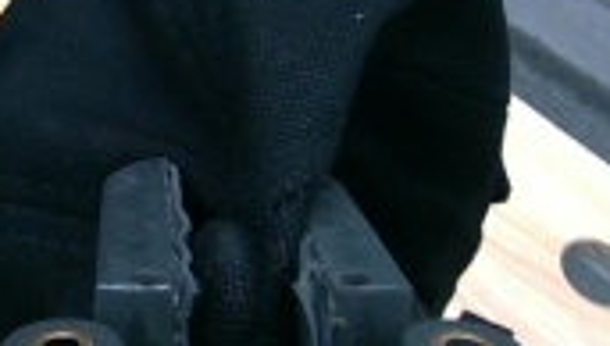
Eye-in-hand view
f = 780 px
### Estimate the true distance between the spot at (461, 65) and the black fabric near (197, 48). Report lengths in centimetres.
That's roughly 6.7 centimetres.

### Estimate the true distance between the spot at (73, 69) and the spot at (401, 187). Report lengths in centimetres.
That's roughly 8.5 centimetres.

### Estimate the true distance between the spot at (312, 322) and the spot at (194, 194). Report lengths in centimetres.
That's roughly 3.3 centimetres.

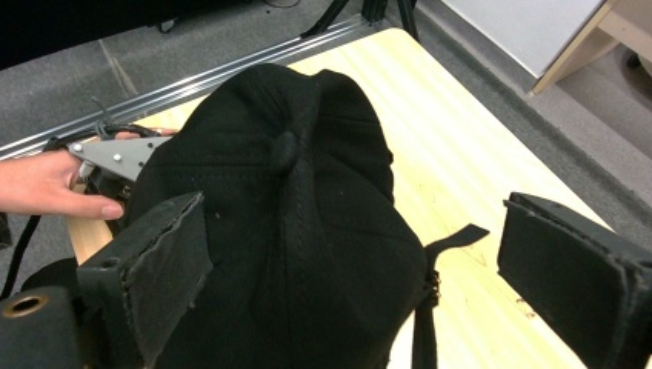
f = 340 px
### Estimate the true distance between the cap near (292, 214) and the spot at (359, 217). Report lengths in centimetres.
That's roughly 4.9 centimetres.

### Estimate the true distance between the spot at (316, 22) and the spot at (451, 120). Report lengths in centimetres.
That's roughly 127.0 centimetres.

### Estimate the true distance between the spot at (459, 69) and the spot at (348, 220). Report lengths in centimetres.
That's roughly 153.7 centimetres.

